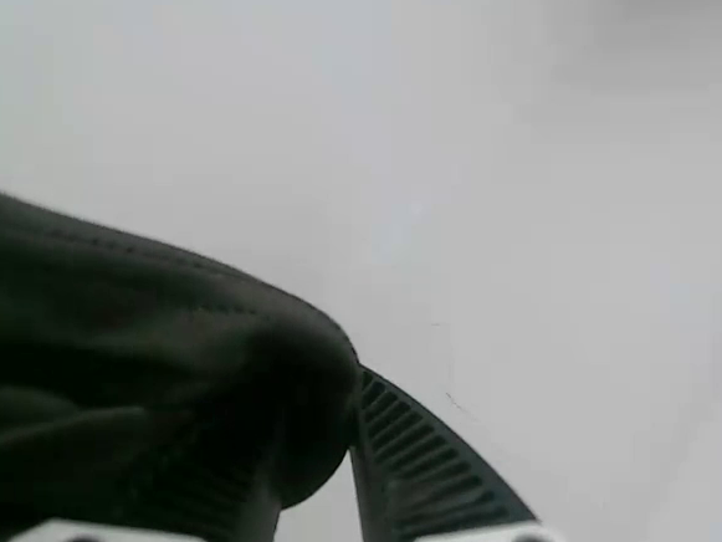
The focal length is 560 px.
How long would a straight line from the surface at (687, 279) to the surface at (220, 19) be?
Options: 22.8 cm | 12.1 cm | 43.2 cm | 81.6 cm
43.2 cm

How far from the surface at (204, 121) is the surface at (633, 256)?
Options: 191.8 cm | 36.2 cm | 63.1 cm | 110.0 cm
36.2 cm

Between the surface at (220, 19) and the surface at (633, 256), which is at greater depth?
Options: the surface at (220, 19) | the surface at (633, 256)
the surface at (633, 256)

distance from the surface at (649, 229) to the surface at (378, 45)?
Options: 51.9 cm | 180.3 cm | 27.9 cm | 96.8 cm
27.9 cm

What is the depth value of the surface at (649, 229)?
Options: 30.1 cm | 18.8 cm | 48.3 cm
48.3 cm

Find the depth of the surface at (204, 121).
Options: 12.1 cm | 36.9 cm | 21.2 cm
36.9 cm

